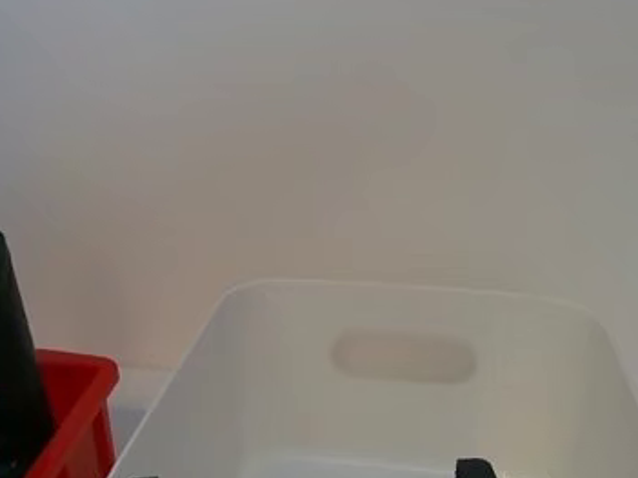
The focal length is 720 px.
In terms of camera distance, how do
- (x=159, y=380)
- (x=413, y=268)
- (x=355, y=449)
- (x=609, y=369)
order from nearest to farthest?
(x=609, y=369) < (x=355, y=449) < (x=413, y=268) < (x=159, y=380)

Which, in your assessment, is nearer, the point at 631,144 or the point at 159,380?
the point at 631,144

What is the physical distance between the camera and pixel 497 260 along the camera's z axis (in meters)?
0.441

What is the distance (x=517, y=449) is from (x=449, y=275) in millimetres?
113

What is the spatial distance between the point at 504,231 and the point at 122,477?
272mm

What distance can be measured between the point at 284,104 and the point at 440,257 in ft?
0.437

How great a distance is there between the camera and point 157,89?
1.404ft

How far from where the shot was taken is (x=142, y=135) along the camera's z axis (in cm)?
44.2

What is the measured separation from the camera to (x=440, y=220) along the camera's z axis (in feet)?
1.428

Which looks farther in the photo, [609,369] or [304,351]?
[304,351]

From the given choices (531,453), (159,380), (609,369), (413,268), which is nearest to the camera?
(609,369)

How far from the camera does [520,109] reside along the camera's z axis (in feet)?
1.312

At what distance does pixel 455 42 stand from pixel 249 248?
0.583 feet

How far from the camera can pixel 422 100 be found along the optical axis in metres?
0.407

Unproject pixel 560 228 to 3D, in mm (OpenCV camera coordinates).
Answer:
(142, -6, 426)

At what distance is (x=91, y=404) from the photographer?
368 millimetres

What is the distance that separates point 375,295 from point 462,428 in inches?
3.59

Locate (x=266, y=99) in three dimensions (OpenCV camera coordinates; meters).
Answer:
(-0.031, -0.081, 0.420)

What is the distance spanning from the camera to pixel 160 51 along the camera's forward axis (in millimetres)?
418

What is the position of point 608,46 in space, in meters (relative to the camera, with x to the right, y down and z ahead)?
(0.150, -0.100, 0.380)

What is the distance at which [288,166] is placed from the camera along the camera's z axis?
435 mm

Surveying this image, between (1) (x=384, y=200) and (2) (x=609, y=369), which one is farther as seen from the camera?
(1) (x=384, y=200)
